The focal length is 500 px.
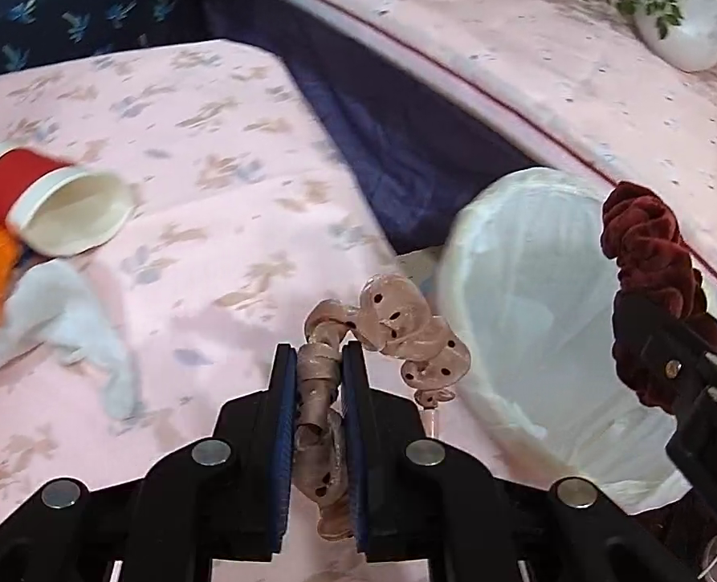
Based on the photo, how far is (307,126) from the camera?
358 millimetres

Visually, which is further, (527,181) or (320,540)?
(527,181)

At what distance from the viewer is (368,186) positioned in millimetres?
779

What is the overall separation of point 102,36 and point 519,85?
594mm

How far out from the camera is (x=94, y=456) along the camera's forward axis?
0.202 m

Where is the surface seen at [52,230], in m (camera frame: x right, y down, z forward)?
(-0.159, -0.028, 0.221)

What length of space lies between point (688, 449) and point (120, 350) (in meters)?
0.240

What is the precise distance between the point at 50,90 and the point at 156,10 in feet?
1.390

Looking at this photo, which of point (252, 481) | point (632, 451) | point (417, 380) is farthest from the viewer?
point (632, 451)

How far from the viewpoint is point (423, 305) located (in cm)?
14.1

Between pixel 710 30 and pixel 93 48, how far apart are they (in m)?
0.909

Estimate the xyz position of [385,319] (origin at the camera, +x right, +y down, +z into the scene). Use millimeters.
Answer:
(8, 8, 136)

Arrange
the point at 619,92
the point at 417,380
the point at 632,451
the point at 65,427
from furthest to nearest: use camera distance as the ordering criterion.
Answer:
1. the point at 619,92
2. the point at 632,451
3. the point at 65,427
4. the point at 417,380

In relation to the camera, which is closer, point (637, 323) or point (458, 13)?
point (637, 323)

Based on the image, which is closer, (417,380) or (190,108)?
(417,380)

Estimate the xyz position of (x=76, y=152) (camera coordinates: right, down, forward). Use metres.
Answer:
(-0.198, -0.093, 0.297)

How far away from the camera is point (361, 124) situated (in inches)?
27.69

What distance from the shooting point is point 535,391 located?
491 millimetres

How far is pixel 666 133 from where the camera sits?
0.427 meters

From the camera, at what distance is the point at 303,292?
0.906ft

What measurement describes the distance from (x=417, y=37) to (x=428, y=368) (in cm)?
37.2

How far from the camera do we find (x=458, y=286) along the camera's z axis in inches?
11.05

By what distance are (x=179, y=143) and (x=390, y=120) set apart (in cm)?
41.2
